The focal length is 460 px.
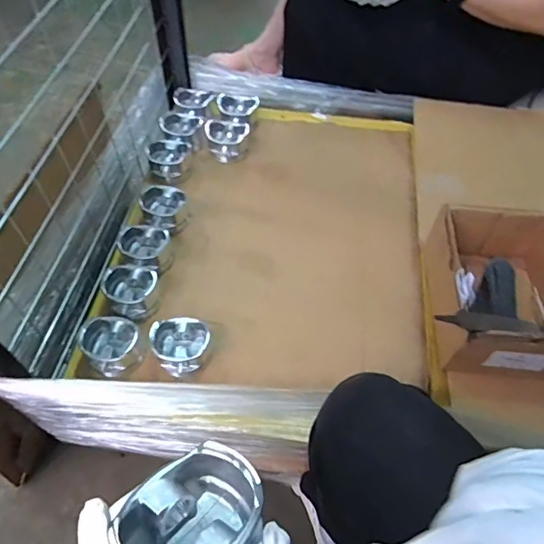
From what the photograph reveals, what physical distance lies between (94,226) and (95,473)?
0.43 meters

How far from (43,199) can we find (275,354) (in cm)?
35.8

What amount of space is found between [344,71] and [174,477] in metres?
1.05

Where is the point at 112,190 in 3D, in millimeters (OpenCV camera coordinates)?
(-250, -128, 725)

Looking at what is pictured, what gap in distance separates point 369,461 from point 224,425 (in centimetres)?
22.4

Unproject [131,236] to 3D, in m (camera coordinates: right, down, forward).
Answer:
(-0.217, -0.054, 0.712)

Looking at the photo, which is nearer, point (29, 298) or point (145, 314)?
point (29, 298)

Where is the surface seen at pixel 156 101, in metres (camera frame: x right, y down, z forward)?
(-0.218, -0.320, 0.873)

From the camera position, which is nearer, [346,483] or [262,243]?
[346,483]

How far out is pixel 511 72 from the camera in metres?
1.03

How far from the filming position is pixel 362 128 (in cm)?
92.0

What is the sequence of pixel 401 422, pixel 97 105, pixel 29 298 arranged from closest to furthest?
pixel 401 422, pixel 29 298, pixel 97 105

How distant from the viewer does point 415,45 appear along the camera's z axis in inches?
40.80

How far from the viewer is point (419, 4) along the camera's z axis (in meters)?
0.96

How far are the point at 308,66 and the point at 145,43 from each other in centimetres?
42.1

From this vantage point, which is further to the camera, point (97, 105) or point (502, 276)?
point (97, 105)

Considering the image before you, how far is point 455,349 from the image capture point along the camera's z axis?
0.55 m

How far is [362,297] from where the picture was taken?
68.0 centimetres

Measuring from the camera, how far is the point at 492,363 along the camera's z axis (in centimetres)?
54.1

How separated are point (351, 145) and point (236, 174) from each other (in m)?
0.23

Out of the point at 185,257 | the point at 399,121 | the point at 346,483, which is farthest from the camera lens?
the point at 399,121

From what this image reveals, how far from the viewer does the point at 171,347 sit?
0.62 metres

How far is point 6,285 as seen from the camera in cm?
50.2
